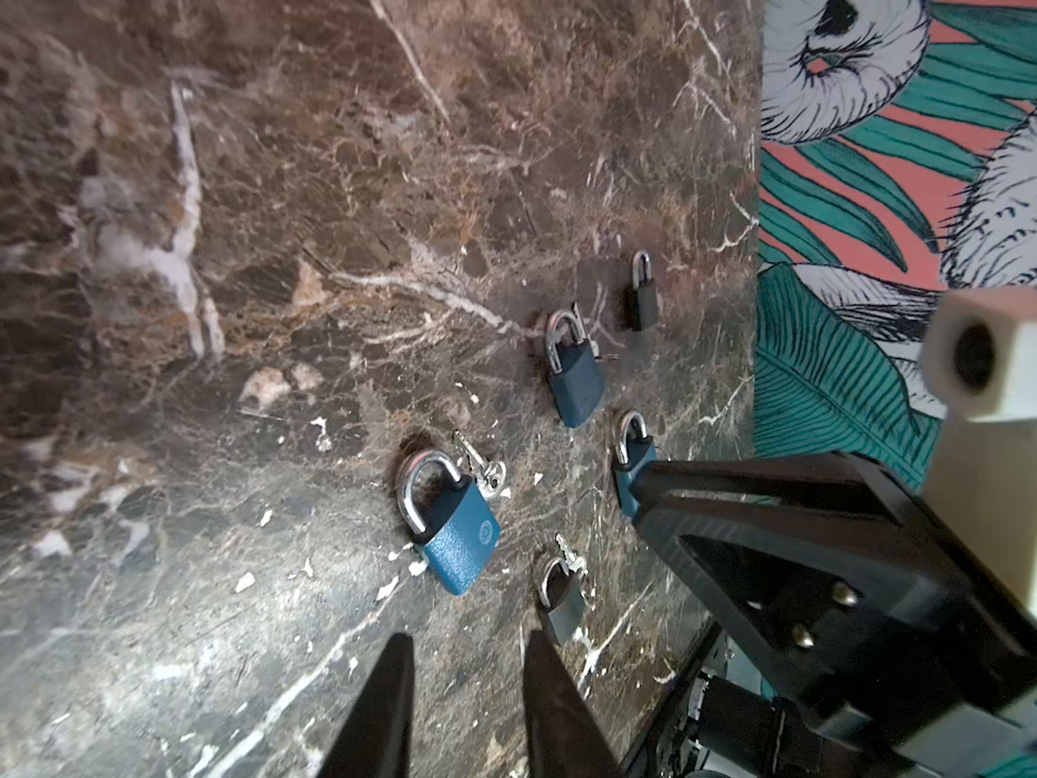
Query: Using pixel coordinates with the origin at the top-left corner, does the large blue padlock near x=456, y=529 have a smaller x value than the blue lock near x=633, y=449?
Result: Yes
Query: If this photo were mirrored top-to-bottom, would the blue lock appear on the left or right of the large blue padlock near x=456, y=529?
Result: Right
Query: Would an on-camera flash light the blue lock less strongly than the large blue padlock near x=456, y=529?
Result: Yes
